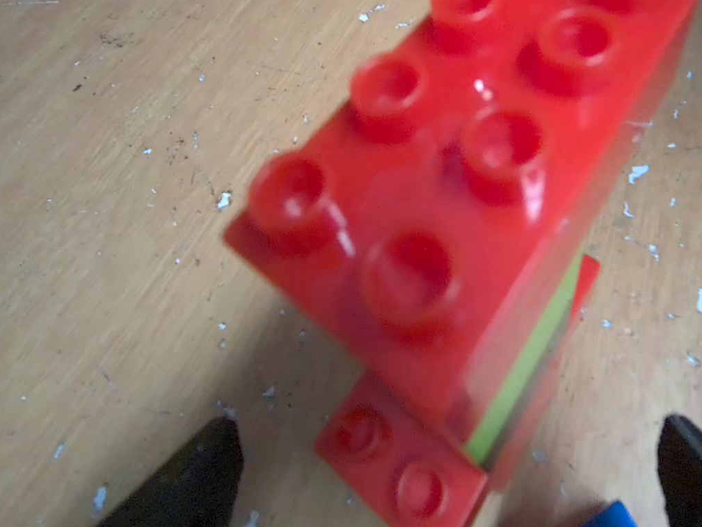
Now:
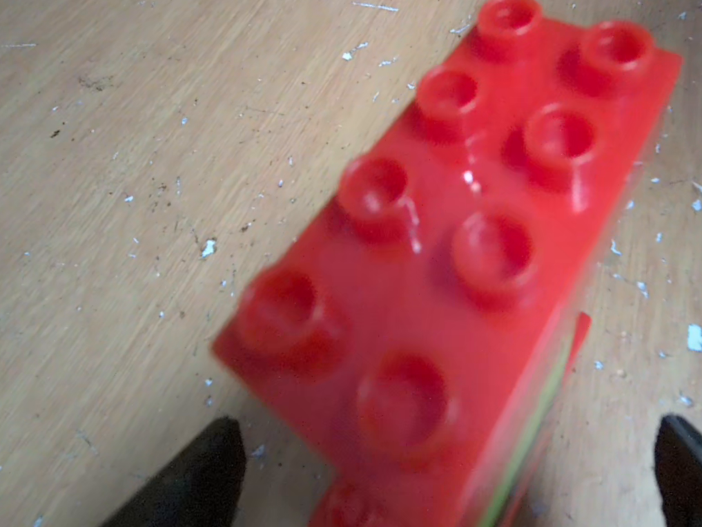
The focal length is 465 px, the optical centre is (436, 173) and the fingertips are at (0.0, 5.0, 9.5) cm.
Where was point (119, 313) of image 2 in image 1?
[137, 259]
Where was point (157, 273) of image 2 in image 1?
[173, 222]
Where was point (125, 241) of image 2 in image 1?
[144, 191]
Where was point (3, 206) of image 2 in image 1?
[28, 156]
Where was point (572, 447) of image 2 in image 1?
[576, 400]
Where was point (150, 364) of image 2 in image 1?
[167, 307]
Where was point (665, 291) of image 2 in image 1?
[676, 254]
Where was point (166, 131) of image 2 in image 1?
[184, 87]
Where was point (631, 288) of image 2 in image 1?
[643, 250]
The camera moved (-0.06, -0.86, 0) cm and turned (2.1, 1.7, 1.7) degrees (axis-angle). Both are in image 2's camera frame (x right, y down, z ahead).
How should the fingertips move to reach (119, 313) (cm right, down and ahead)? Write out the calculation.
Match in image 1: (137, 259)
Lens distortion: small, but non-square pixels can throw off triangulation
Estimated depth ≈ 18.2 cm
Right of the camera ≈ -12.5 cm
Down from the camera ≈ 5.2 cm
Offset = (right, down, depth) - fingertips = (-12.5, 5.2, 18.2) - (0.0, 5.0, 9.5) = (-12.5, 0.2, 8.7) cm
Would closing now pinch that exact spot? no
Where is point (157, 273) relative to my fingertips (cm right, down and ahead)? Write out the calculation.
Match in image 1: (173, 222)
Lens distortion: small, but non-square pixels can throw off triangulation
Estimated depth ≈ 19.0 cm
Right of the camera ≈ -11.5 cm
Down from the camera ≈ 3.8 cm
Offset = (right, down, depth) - fingertips = (-11.5, 3.8, 19.0) - (0.0, 5.0, 9.5) = (-11.5, -1.2, 9.5) cm
Would closing now pinch that exact spot? no
